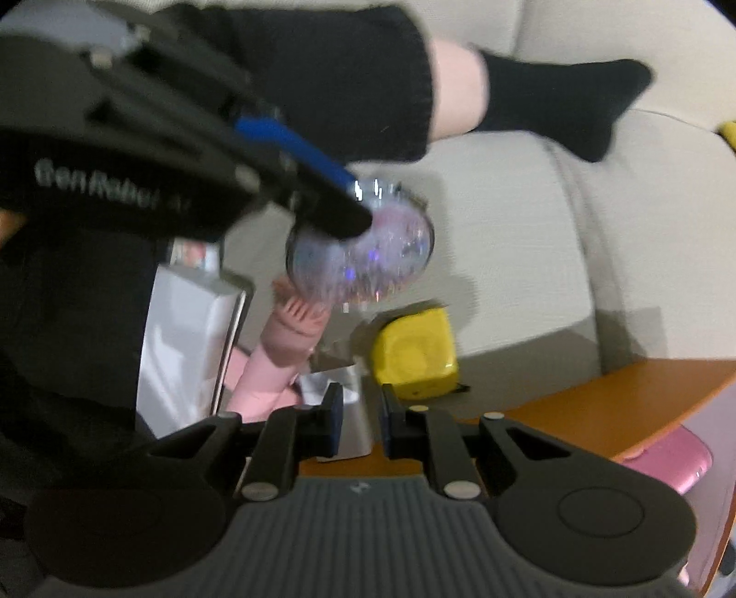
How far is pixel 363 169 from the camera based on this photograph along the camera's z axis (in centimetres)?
24.1

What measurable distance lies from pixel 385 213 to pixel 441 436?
9.2 centimetres

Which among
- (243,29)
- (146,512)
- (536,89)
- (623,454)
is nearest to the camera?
(146,512)

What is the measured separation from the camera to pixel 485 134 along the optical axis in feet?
0.819

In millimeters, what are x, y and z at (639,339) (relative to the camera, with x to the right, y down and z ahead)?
(220, 21, 207)

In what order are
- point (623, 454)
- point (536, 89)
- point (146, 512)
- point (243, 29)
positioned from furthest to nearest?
point (536, 89) → point (243, 29) → point (623, 454) → point (146, 512)

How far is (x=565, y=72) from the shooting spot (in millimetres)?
215

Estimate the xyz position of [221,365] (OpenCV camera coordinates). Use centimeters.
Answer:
(-9.3, 3.5, 21.2)

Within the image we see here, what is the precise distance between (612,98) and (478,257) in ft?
0.781

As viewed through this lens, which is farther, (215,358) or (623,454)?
(215,358)

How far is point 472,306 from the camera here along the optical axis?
222 millimetres

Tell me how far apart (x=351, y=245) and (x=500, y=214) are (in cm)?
15.1

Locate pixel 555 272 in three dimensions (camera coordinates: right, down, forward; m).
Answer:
(0.146, -0.030, 0.229)

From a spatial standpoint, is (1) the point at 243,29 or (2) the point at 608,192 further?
(2) the point at 608,192

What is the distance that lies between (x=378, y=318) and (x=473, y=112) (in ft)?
0.557

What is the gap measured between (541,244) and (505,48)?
198 millimetres

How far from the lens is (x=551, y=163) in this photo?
0.801ft

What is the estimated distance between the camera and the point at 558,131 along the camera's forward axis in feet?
0.753

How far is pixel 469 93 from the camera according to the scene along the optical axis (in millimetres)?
204

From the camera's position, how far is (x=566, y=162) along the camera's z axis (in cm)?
24.1

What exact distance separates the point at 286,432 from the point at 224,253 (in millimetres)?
186

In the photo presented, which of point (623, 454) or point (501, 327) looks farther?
point (501, 327)

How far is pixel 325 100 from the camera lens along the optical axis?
0.172 m
